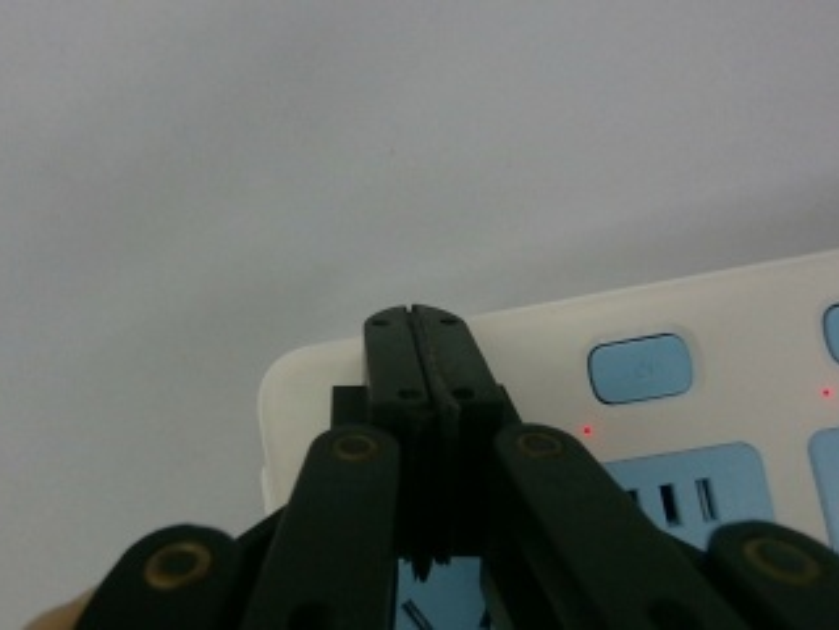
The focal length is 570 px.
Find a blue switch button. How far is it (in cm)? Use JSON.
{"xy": [641, 368], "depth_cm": 10.5}
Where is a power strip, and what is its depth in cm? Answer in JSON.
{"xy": [748, 360], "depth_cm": 10.3}
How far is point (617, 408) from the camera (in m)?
0.105
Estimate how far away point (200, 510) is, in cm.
14.5
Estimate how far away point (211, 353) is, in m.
0.148
